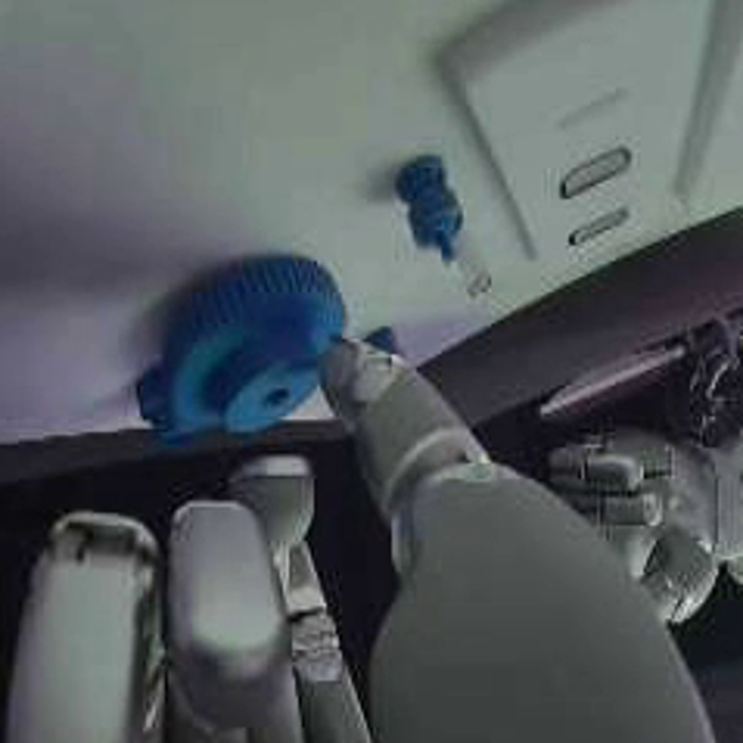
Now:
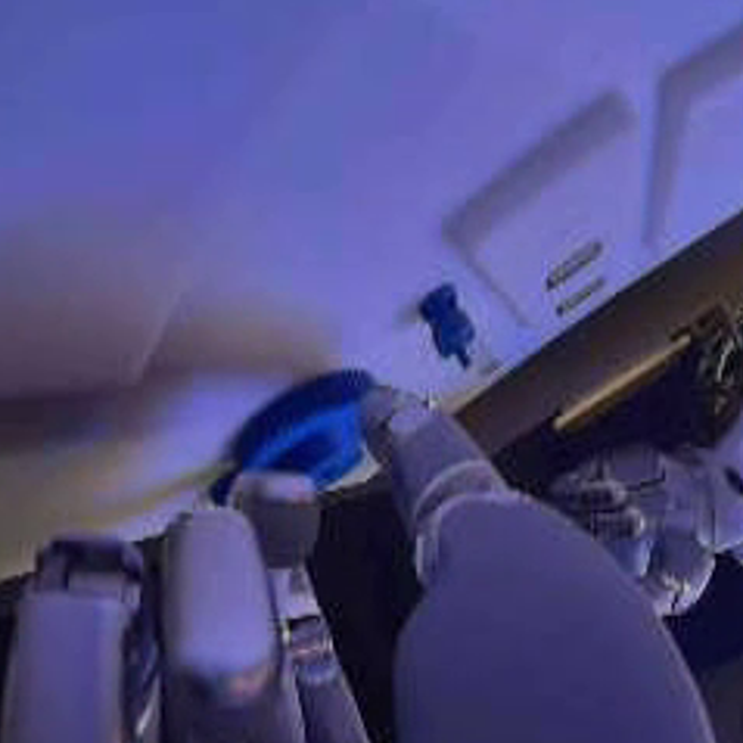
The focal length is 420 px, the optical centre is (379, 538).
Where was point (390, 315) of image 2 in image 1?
[355, 179]
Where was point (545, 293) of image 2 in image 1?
[557, 203]
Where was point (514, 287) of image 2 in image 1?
[519, 176]
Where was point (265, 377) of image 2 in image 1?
[186, 237]
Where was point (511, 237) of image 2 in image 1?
[523, 91]
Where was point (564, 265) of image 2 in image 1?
[583, 170]
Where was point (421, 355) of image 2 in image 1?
[398, 260]
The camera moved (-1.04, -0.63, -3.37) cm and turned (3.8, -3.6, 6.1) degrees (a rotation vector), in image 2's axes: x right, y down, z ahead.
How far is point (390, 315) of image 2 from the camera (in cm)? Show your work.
Same point in image 1: (355, 179)
Lens distortion: too large to triangulate
Estimated depth ≈ 12.7 cm
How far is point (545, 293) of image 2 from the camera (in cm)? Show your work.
Same point in image 1: (557, 203)
Lens distortion: too large to triangulate
Estimated depth ≈ 14.9 cm
